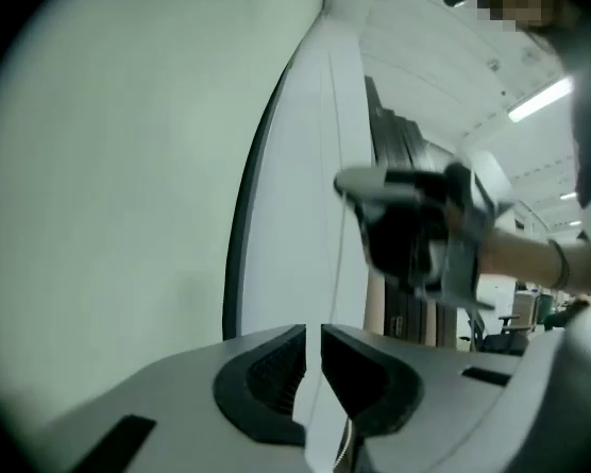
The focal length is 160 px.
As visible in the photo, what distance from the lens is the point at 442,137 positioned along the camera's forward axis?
1516 millimetres

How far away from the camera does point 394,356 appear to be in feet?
0.159

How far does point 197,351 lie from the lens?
0.058 meters

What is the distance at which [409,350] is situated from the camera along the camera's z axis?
51 millimetres

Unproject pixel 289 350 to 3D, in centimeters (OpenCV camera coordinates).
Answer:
(-0.4, 6.2, 7.6)

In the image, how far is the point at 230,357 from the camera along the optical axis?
5.5 cm

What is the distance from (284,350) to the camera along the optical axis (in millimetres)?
71

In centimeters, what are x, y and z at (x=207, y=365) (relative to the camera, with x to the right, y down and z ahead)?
(-3.5, 4.9, 4.8)

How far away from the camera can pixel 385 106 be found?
1.415 metres

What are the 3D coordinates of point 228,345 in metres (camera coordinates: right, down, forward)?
(-0.034, 0.052, 0.066)

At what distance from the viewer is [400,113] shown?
4.697 ft

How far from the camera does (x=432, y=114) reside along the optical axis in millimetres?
1268
